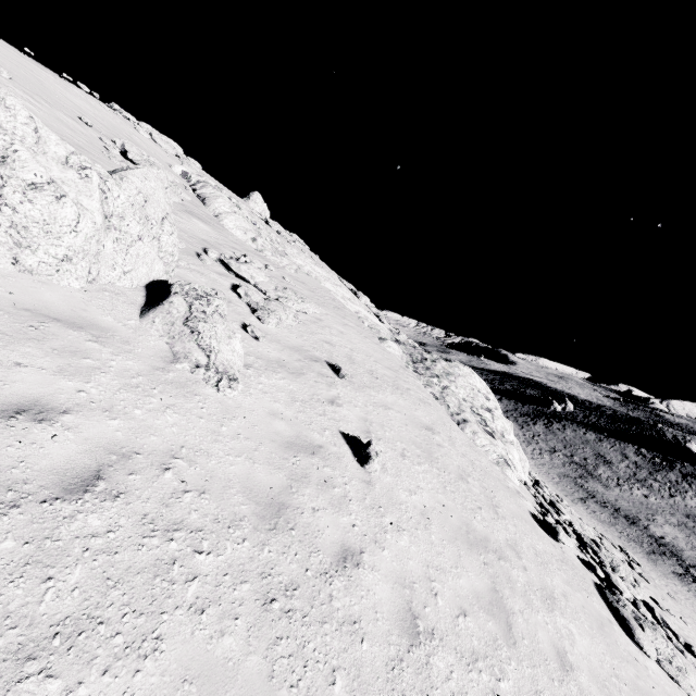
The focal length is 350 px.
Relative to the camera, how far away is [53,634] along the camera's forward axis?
2539 mm

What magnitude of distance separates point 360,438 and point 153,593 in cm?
523

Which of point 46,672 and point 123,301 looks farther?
point 123,301

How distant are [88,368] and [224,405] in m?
2.00

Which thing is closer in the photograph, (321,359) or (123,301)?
(123,301)

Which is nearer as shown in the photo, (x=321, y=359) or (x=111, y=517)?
(x=111, y=517)

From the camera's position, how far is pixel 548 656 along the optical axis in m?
5.53

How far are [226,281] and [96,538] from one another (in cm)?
926

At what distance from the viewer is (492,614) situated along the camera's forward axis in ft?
18.3

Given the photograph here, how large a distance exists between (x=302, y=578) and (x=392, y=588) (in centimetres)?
145

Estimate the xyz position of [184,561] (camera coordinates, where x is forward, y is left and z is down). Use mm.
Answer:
(3479, 1636, 2136)

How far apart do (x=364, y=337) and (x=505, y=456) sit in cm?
817

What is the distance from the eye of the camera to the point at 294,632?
3.53 m

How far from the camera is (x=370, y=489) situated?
6.48 m

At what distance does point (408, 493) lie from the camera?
7203 mm

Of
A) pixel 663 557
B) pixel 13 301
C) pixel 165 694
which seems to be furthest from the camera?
pixel 663 557

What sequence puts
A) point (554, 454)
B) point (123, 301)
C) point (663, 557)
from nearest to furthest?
point (123, 301)
point (663, 557)
point (554, 454)

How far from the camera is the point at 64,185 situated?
6039mm

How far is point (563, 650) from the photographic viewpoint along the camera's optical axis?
5941 millimetres

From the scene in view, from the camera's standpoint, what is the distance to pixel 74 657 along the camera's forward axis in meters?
2.50

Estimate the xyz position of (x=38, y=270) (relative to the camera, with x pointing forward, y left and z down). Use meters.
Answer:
(5.72, 5.08, -1.28)

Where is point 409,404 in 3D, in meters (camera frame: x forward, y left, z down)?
(12.22, -2.16, 1.97)

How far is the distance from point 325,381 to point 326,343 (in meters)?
3.11
